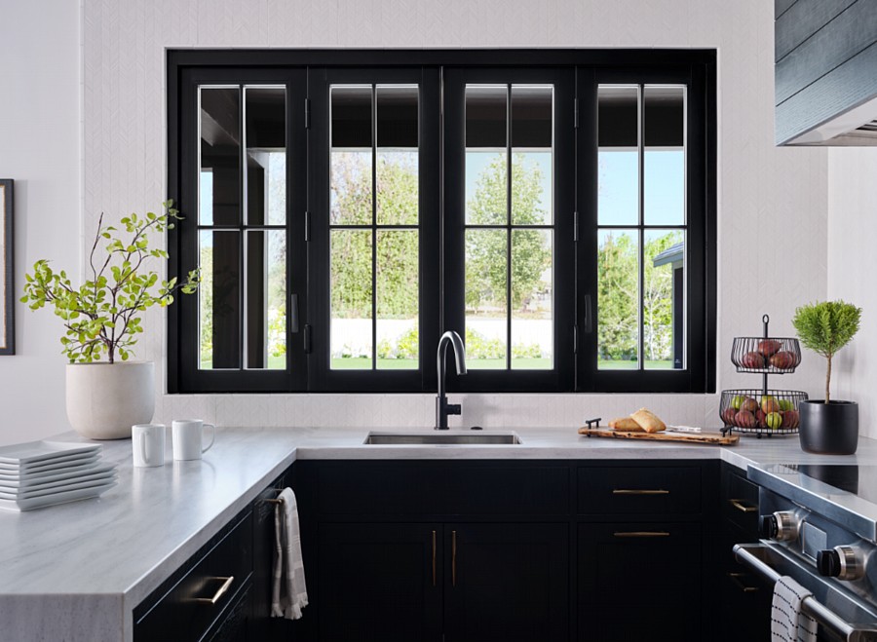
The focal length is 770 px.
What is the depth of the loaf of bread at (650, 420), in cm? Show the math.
Edge pixels: (638, 409), (660, 431)
Real size ≈ 11.2 cm
Size in pixels = √((660 − 638)² + (431 − 409)²) = 31 px
Distance from the camera = focal length × real size / size in pixels = 770 × 11.2 / 31 = 278.2 cm
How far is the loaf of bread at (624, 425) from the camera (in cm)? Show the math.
Edge pixels: (608, 426), (641, 426)
Real size ≈ 12.1 cm
Size in pixels = 641 − 608 = 33 px
Distance from the camera = focal length × real size / size in pixels = 770 × 12.1 / 33 = 282.3 cm
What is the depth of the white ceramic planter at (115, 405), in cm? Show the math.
Edge pixels: (65, 400), (155, 400)
Real size ≈ 30.7 cm
Size in pixels = 155 − 65 = 90 px
Distance from the camera = focal length × real size / size in pixels = 770 × 30.7 / 90 = 262.7 cm
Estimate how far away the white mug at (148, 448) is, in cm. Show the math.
Edge pixels: (148, 423), (148, 468)
Real size ≈ 11.9 cm
Size in pixels = 468 − 423 = 45 px
Distance from the camera = focal length × real size / size in pixels = 770 × 11.9 / 45 = 203.6 cm
